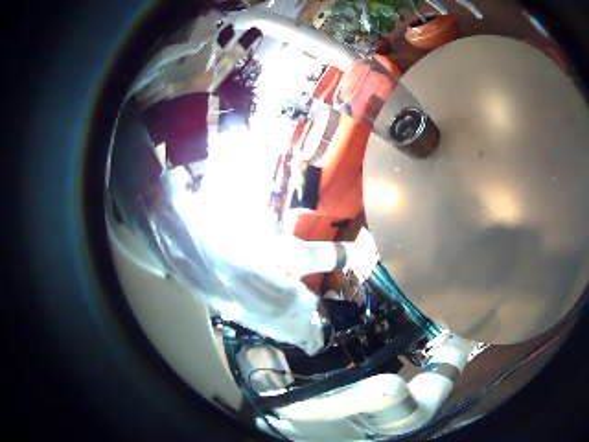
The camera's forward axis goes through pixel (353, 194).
depth gap the spot at pixel (291, 255) vs the spot at pixel (387, 96): 13 cm.
depth to the spot at pixel (251, 166): 323 cm.
the spot at pixel (453, 273) range from camera: 22 cm.
sensor-to-spot at pixel (230, 199) distance: 299 cm.
the spot at pixel (315, 148) vs the spot at pixel (415, 273) nearer: The spot at pixel (415, 273).
range the spot at pixel (315, 148) to the spot at pixel (387, 96): 186 cm.
